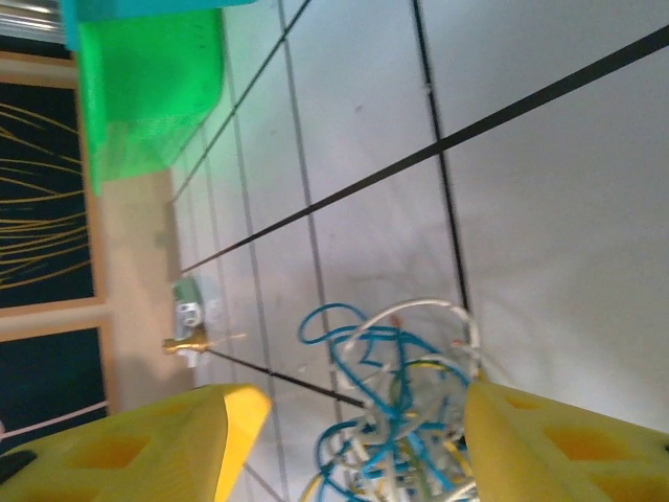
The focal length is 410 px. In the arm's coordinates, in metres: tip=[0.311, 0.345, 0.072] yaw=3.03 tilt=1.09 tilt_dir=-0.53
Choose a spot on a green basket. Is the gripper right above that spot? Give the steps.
Green basket: at (150, 70)
Where the gripper would land: (514, 360)
Offset right in the picture: about -0.243 m
Offset up in the picture: about 0.148 m
Picture right, in the arm's axes = (cos(yaw), sin(yaw)) = (cos(3.03), sin(3.03)) = (-0.994, 0.111)
Picture up, in the arm's axes = (-sin(yaw), cos(yaw)) = (-0.111, -0.994)
Move = offset right * picture right + offset up * picture up = -0.243 * (-0.994, 0.111) + 0.148 * (-0.111, -0.994) = (0.225, -0.174) m
Goal = tip + move = (0.311, 0.345) + (0.225, -0.174) = (0.536, 0.171) m
Distance to move = sqrt(0.225^2 + (-0.174)^2) = 0.284 m
Lined up (within 0.02 m)? 0.284 >= 0.02, so no
